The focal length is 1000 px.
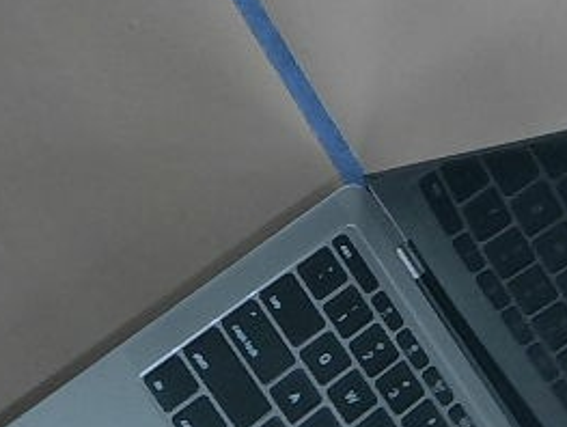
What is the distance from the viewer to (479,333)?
426 millimetres

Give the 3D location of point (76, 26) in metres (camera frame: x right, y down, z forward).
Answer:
(-0.083, -0.075, 0.400)

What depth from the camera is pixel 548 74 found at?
0.45 meters

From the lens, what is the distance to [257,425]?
0.40 m

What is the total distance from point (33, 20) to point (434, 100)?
17.2 cm

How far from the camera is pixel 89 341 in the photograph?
0.40 metres

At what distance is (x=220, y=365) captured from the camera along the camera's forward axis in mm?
400

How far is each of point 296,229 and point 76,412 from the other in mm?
112

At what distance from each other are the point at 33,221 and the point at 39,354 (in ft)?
0.17

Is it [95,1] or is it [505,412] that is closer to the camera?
[95,1]

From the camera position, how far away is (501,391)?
42.9cm

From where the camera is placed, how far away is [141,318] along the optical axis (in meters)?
0.40

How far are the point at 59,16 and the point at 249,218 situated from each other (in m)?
0.11

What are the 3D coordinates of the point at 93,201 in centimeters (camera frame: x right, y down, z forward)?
(-7.5, -0.5, 39.8)

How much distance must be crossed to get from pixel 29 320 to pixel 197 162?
9.1 cm

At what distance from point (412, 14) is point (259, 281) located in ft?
0.44

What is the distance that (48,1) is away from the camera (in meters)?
0.40

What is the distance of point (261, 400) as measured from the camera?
403mm

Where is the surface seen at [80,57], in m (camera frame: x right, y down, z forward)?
(-0.081, -0.063, 0.400)
